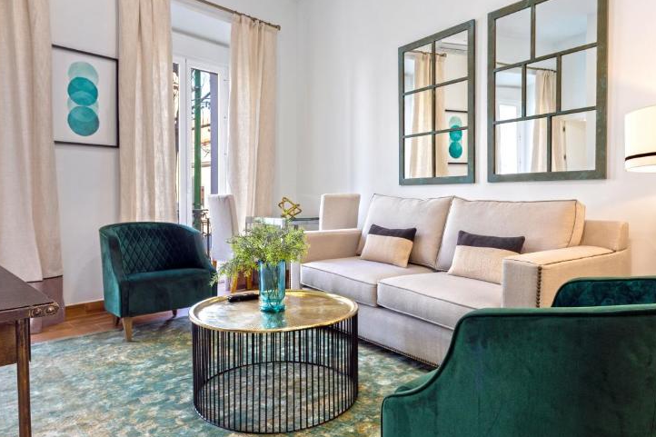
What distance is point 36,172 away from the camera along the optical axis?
3426 millimetres

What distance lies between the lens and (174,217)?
415 centimetres

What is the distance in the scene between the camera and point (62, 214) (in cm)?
366

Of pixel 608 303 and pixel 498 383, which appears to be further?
pixel 608 303

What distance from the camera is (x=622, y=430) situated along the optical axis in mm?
734

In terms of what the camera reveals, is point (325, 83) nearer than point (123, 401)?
No

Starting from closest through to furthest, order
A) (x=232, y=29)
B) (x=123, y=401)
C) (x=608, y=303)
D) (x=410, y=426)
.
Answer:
(x=410, y=426) → (x=608, y=303) → (x=123, y=401) → (x=232, y=29)

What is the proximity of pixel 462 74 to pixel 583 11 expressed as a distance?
0.89 m

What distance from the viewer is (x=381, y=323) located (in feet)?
8.97

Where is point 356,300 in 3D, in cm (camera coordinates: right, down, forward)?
(18, 51, 287)

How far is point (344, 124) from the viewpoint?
4.59 metres

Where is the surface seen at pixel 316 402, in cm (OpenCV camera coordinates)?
(-5, 84, 208)

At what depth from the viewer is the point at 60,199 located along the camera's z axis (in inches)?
144

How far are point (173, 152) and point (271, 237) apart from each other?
2.35 meters

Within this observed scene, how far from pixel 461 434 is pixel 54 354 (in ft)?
8.77

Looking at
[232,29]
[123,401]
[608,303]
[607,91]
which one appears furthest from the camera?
[232,29]

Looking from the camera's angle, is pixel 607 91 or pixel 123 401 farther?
pixel 607 91

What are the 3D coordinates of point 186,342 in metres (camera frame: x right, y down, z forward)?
(-0.90, 0.80, 2.98)

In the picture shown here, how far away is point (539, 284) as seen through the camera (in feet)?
6.40

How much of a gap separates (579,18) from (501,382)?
2.72 metres

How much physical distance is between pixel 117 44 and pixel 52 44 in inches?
19.4

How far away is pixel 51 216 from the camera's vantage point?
3.49m

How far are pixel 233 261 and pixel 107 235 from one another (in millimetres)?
1392
